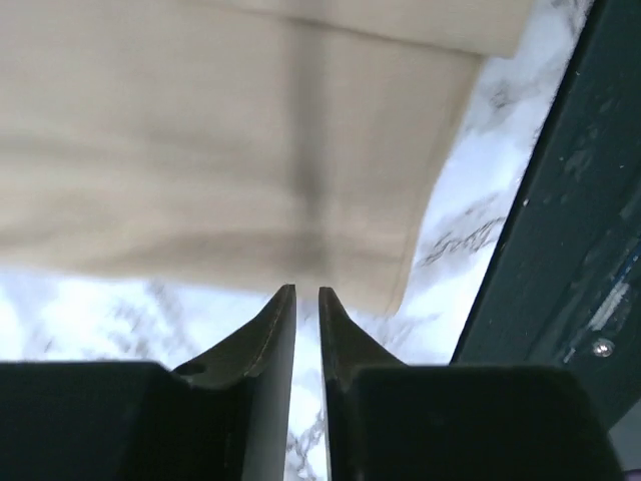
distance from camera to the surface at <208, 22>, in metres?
The surface at <208, 22> sits about 0.13 metres away.
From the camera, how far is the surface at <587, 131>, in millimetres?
Its depth is about 150 millimetres.
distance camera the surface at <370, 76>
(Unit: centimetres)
The surface at <370, 76> sits about 14 centimetres away.
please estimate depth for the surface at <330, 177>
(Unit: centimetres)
That's 17 centimetres.
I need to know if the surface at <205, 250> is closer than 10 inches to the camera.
Yes
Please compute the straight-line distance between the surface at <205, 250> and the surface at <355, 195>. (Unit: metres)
It comes to 0.08 metres.
